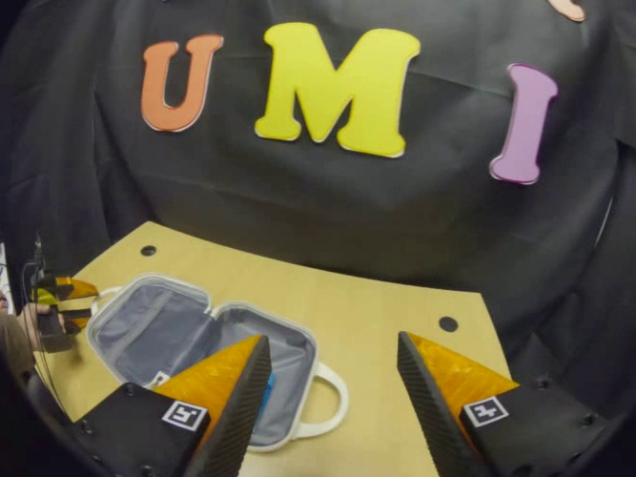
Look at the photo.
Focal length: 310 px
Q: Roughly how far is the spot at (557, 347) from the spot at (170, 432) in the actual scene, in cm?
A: 125.0
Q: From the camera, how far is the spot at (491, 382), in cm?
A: 9.6
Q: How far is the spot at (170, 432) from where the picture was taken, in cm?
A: 6.6
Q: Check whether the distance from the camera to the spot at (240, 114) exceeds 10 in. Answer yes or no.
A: yes
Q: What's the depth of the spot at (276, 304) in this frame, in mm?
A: 704
